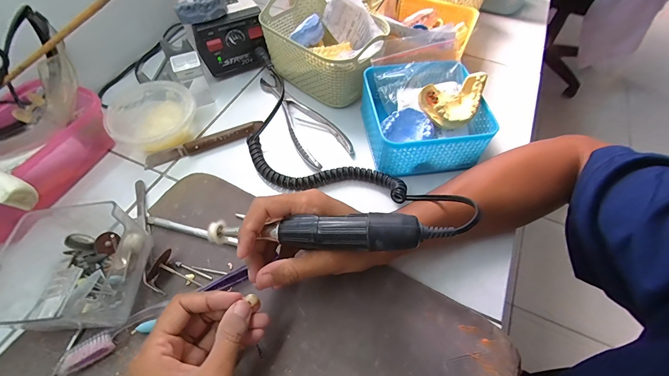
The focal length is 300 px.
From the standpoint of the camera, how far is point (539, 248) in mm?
935

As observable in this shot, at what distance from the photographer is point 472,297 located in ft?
0.974

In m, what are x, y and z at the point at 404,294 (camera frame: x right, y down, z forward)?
(0.066, 0.101, 0.288)

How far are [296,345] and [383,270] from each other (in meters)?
0.104

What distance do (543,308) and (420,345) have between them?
100.7 cm

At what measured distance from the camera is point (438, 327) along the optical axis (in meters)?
0.275

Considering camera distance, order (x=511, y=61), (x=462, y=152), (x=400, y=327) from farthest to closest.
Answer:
(x=511, y=61), (x=462, y=152), (x=400, y=327)

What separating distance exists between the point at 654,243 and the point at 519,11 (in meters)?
0.512

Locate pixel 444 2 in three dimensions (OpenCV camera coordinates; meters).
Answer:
(0.171, -0.289, 0.473)

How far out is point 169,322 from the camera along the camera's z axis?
219mm

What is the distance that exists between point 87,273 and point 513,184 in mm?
422

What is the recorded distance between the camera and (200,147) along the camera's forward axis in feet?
1.257

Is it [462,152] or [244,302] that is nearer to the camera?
[244,302]

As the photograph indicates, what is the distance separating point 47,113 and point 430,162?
41.4 cm

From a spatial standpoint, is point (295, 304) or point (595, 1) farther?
point (595, 1)

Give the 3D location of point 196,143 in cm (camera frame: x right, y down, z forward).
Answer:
(-17.3, -5.7, 38.2)

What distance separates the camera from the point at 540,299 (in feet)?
3.312

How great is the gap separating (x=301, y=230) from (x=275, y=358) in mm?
120

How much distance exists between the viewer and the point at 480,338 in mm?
271

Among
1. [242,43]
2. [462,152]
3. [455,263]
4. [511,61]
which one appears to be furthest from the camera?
[511,61]

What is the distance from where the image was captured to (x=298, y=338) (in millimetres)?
269

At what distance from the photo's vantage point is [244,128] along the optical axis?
0.394m

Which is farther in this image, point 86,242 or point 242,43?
point 242,43
